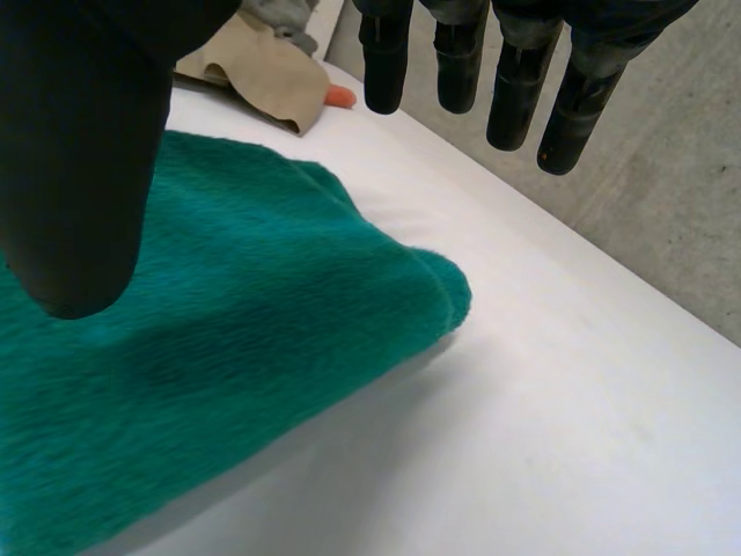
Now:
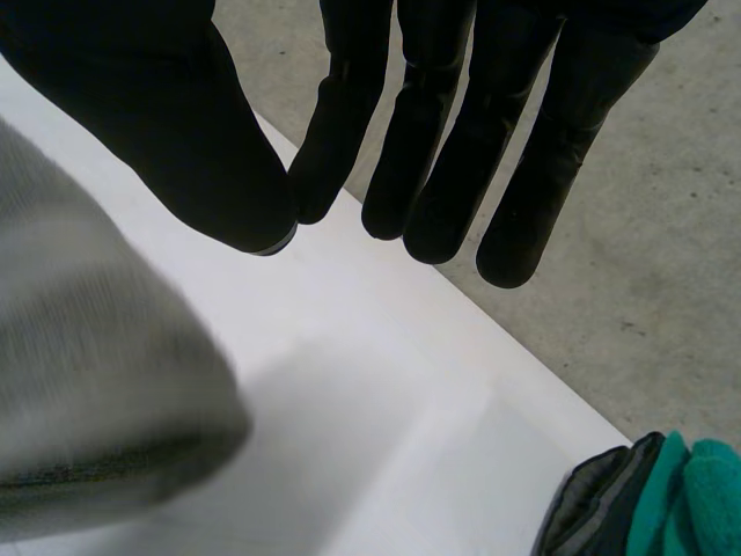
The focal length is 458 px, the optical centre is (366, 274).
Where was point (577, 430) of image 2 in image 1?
out of view
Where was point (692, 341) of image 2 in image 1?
out of view
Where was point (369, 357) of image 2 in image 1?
[712, 449]
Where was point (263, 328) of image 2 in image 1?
[605, 419]
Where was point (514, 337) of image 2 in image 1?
out of view
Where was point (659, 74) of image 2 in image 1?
out of view
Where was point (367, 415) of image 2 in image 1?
out of view
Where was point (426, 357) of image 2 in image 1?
out of view
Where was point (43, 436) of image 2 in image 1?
out of view
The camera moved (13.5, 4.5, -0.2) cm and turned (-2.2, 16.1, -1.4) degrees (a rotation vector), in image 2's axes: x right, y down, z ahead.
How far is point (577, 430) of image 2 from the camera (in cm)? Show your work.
Match in image 1: out of view, so can't triangulate
Estimated depth: about 49.5 cm
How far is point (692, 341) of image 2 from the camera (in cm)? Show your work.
Match in image 1: out of view, so can't triangulate
Estimated depth: about 52.3 cm
